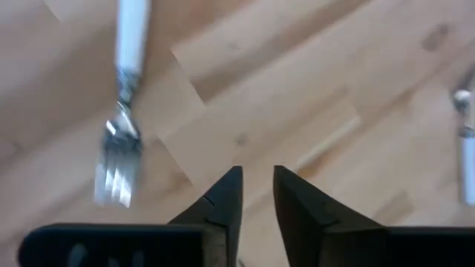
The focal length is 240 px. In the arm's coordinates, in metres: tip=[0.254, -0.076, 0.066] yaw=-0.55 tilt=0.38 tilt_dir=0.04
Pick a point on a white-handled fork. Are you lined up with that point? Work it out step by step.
White-handled fork: at (122, 96)
Going straight down, the gripper lands at: (219, 146)
Error right in the picture ≈ -0.065 m
Error up in the picture ≈ 0.039 m
Picture right, in the arm's axes = (cos(yaw), sin(yaw)) = (cos(-0.55), sin(-0.55)) = (0.853, -0.523)
Picture up, in the arm's axes = (-sin(yaw), cos(yaw)) = (0.523, 0.853)
Move = error right · picture right + error up · picture up = -0.065 · (0.853, -0.523) + 0.039 · (0.523, 0.853) = (-0.035, 0.067) m
New position = tip + move = (0.254, -0.076) + (-0.035, 0.067) = (0.219, -0.009) m
Distance to move = √((-0.035)² + 0.067²) = 0.076 m
Lined up (within 0.02 m)? 0.076 ≥ 0.02, so no
